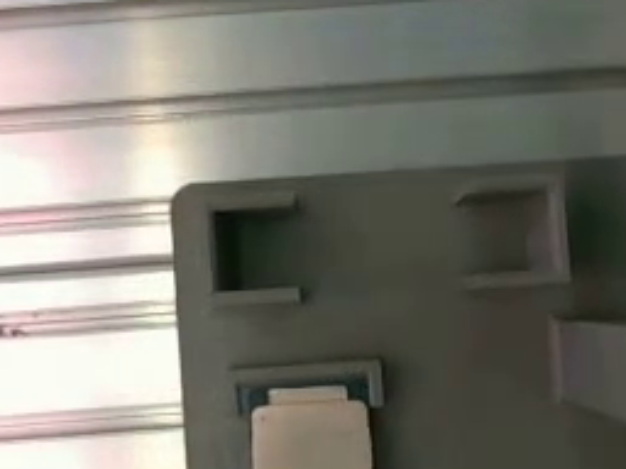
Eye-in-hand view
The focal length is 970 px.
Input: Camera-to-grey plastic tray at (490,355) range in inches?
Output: 14.5
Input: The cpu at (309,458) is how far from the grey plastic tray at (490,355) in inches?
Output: 3.1
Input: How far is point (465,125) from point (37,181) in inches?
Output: 6.6
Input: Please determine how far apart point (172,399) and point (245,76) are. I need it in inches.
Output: 5.0
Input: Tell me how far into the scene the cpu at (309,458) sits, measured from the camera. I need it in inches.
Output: 13.8
